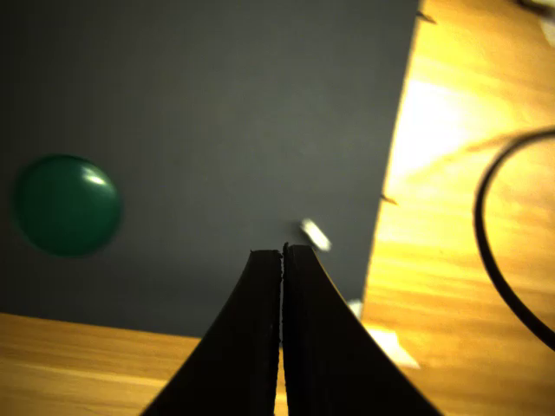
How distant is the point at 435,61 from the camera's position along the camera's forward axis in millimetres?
375

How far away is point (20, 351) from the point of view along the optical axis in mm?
352

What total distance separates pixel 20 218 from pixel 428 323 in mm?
292

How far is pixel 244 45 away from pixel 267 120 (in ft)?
0.171

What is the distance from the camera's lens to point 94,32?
0.341 meters

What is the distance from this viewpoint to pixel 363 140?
37.2 centimetres

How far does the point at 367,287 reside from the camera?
0.381 metres

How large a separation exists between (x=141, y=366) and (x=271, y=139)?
0.179m

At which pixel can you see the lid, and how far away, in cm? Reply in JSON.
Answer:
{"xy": [67, 204], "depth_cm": 34.4}

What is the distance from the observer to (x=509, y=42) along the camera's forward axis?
0.381 metres

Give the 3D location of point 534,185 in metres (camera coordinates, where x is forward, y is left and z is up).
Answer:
(0.392, -0.190, 0.016)

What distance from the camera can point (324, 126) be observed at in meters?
0.367

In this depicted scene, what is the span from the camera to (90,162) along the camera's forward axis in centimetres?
34.7

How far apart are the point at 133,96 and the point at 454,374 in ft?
0.997

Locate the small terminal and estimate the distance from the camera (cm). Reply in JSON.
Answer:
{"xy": [316, 234], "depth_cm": 36.1}

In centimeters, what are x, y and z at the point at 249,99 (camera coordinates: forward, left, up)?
(35.8, 1.9, 7.4)
